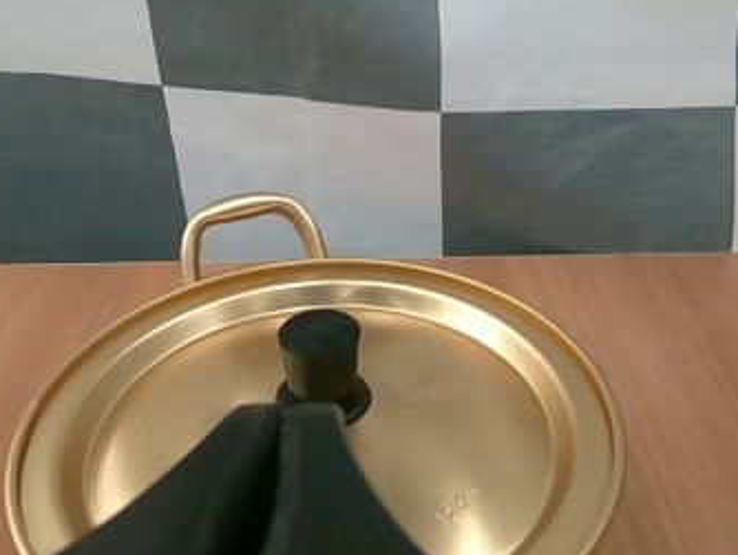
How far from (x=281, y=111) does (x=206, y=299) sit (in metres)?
0.20

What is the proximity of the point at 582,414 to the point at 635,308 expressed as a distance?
187mm

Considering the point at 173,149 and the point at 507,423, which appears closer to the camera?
the point at 507,423

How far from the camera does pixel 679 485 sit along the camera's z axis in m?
0.32

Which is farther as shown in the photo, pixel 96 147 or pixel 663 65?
pixel 96 147

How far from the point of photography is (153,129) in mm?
495

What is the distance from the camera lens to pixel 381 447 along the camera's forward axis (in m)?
0.24

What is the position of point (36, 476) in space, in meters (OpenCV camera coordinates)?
(-0.088, 0.052, 0.231)

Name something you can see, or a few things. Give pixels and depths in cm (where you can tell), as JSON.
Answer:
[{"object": "black knob", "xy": [319, 350]}, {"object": "lid", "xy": [473, 423], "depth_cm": 25.4}]

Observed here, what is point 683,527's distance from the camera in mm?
302

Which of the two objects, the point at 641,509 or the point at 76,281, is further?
the point at 76,281

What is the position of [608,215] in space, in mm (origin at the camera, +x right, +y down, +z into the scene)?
(130, -34, 465)

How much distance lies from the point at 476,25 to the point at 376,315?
0.20m

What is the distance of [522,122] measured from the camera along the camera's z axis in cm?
45.1

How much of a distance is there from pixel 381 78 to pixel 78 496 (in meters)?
0.28

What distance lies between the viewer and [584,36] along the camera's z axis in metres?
0.43

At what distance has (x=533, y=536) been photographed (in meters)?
0.21

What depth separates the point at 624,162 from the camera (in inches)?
17.98
